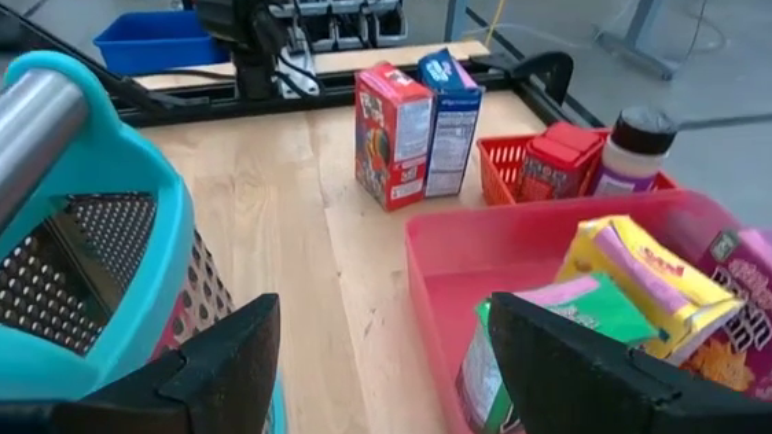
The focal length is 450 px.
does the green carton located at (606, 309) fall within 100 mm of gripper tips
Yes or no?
No.
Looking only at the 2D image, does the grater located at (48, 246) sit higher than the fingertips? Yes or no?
Yes.
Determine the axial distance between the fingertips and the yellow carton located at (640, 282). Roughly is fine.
About 10 cm.
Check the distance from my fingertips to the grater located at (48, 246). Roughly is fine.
About 18 cm.
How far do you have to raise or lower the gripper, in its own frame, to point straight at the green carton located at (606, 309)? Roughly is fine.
Down: 5 cm.
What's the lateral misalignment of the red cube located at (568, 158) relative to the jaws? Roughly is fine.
Right: 18 cm.
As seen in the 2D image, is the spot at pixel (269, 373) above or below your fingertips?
Below.
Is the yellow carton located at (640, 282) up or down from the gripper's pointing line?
Down.
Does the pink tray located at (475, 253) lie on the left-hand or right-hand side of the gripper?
Right.
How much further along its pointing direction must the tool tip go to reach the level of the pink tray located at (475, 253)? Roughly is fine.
About 25 cm.
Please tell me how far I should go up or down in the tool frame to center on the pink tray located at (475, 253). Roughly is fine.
Down: 9 cm.
